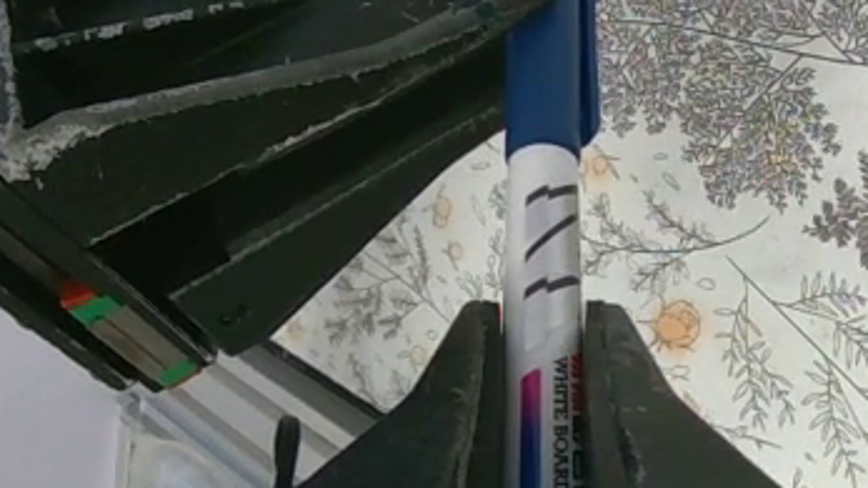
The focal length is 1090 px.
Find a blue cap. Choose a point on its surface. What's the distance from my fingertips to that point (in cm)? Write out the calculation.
Where the fingertips would meet: at (547, 331), depth ≈ 14.9 cm
Blue cap: at (554, 66), depth ≈ 15.9 cm
Forward = object depth - fingertip depth = 15.9 - 14.9 = 1.0 cm
Right of the fingertips ≈ 0.1 cm
Down from the fingertips ≈ -3.8 cm
Straight-line distance = √(forward² + right² + down²) = √(1.0² + 0.1² + (-3.8)²) = 3.9 cm
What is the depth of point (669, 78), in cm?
38.9
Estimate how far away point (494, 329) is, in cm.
13.0
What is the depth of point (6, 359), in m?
0.62
